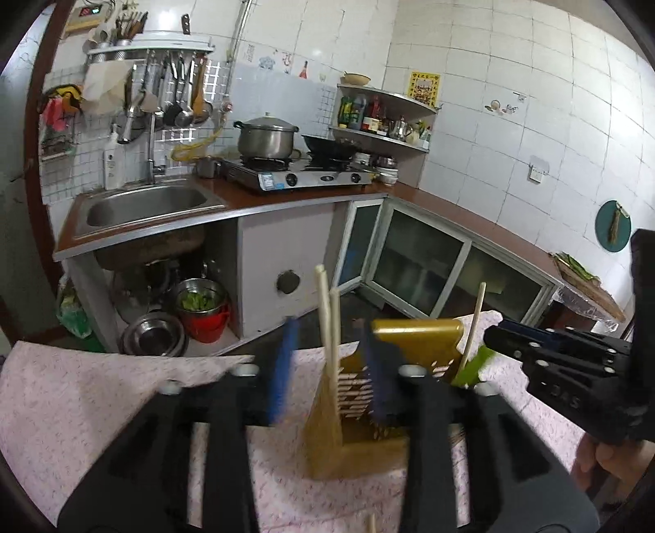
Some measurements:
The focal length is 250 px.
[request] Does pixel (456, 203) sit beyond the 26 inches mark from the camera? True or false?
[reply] True
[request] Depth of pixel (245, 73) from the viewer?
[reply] From the lens, pixel (245, 73) is about 986 millimeters away.
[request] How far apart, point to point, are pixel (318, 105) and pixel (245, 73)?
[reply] The distance of pixel (318, 105) from pixel (245, 73) is about 584 millimeters.
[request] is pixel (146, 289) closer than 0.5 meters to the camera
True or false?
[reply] False
